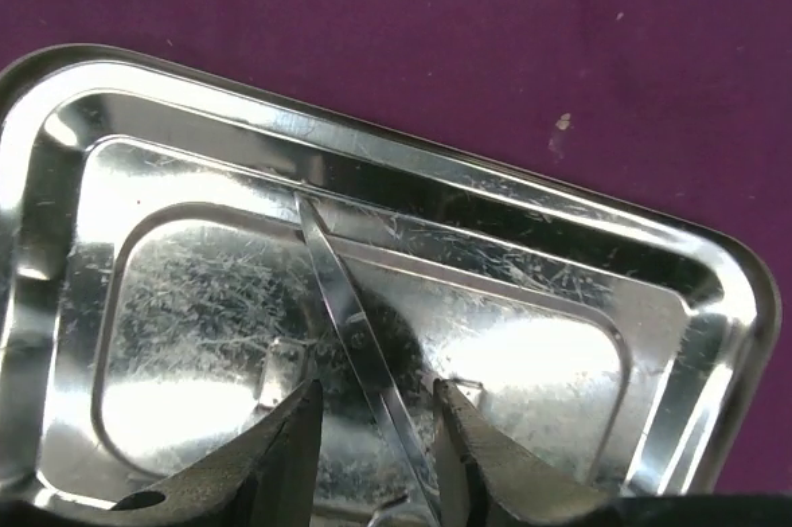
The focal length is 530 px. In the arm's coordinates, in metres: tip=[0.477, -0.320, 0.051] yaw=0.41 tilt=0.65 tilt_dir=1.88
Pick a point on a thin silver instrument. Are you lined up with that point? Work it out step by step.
Thin silver instrument: at (343, 305)
Where the gripper would land if it went straight down: (376, 361)
Error right in the picture ≈ -0.010 m
Error up in the picture ≈ 0.019 m
Picture right, in the arm's axes = (cos(yaw), sin(yaw)) = (cos(0.41), sin(0.41)) = (0.917, 0.399)
Picture up, in the arm's axes = (-sin(yaw), cos(yaw)) = (-0.399, 0.917)
Move = error right × picture right + error up × picture up = -0.010 × (0.917, 0.399) + 0.019 × (-0.399, 0.917) = (-0.017, 0.013) m
Goal = tip + move = (0.477, -0.320) + (-0.017, 0.013) = (0.460, -0.307) m
Distance to move = √((-0.017)² + 0.013²) = 0.021 m
Lined up (within 0.02 m)? 0.021 ≥ 0.02, so no
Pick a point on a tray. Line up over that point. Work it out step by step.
Tray: at (149, 309)
Where the gripper would land if it went straight down: (376, 361)
Error right in the picture ≈ -0.070 m
Error up in the picture ≈ 0.018 m
Picture right, in the arm's axes = (cos(yaw), sin(yaw)) = (cos(0.41), sin(0.41)) = (0.917, 0.399)
Picture up, in the arm's axes = (-sin(yaw), cos(yaw)) = (-0.399, 0.917)
Move = error right × picture right + error up × picture up = -0.070 × (0.917, 0.399) + 0.018 × (-0.399, 0.917) = (-0.071, -0.011) m
Goal = tip + move = (0.477, -0.320) + (-0.071, -0.011) = (0.406, -0.331) m
Distance to move = √((-0.071)² + (-0.011)²) = 0.072 m
Lined up already (within 0.02 m)? 0.072 ≥ 0.02, so no
